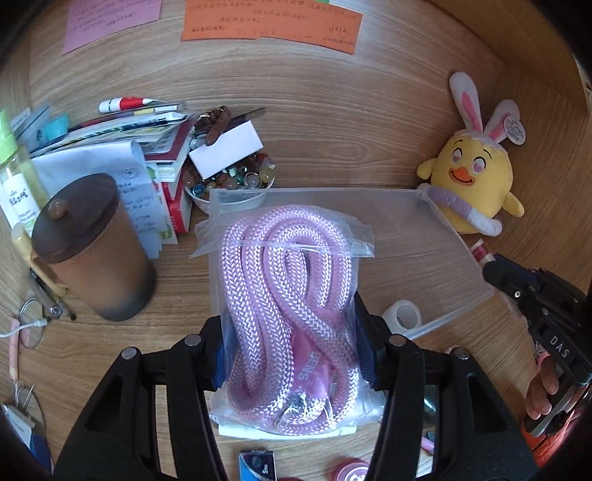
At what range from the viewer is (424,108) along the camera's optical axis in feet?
0.933

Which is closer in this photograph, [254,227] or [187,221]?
[254,227]

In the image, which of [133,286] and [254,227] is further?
[133,286]

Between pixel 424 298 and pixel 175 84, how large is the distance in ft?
1.301

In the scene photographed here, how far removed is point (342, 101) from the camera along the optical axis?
0.870 ft

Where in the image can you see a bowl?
(229,189)

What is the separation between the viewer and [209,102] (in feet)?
0.745

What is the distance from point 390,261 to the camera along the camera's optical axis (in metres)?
0.270

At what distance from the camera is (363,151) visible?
33.4 cm

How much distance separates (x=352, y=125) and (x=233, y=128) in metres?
0.181

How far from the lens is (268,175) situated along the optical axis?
252 millimetres

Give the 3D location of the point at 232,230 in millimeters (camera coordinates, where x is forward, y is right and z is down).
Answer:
(104, -30, -4)

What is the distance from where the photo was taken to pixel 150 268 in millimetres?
191

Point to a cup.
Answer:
(93, 248)

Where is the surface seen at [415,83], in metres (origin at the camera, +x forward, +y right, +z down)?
(0.249, 0.182, -0.236)

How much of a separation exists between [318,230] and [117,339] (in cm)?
21.1

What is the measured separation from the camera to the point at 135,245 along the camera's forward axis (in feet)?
0.526

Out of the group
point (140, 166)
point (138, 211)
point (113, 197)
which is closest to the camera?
point (113, 197)

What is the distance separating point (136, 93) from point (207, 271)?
23.8 centimetres
